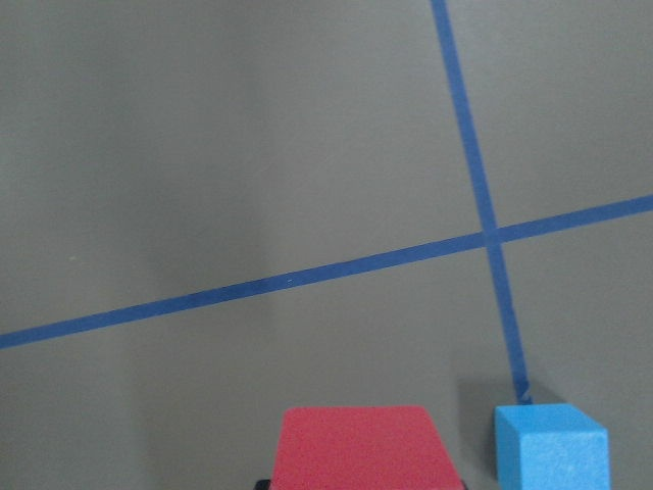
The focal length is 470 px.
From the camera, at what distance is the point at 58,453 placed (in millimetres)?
333

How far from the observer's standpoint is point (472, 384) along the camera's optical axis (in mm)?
314

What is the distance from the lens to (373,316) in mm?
320

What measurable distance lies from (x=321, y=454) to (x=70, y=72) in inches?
13.06

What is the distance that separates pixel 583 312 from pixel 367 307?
0.14 metres

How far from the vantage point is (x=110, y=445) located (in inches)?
13.02

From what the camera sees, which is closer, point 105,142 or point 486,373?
point 486,373

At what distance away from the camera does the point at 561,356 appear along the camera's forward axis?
31.1cm

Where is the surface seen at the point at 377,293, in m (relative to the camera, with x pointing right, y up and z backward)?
(0.034, -0.031, -0.321)

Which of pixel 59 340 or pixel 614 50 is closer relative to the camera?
pixel 614 50

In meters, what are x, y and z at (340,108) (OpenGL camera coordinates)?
(0.009, 0.095, -0.326)

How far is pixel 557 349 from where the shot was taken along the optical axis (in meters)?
0.31

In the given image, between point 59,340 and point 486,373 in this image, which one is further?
point 59,340

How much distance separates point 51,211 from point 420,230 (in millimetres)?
262

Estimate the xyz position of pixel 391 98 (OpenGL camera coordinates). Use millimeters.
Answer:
(44, 101, -323)

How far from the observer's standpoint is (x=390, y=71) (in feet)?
1.06

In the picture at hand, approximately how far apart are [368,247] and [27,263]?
0.24 metres

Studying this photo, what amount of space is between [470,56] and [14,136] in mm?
329

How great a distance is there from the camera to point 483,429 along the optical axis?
1.027ft

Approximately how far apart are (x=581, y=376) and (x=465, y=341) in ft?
0.25

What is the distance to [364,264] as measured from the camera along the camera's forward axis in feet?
1.06
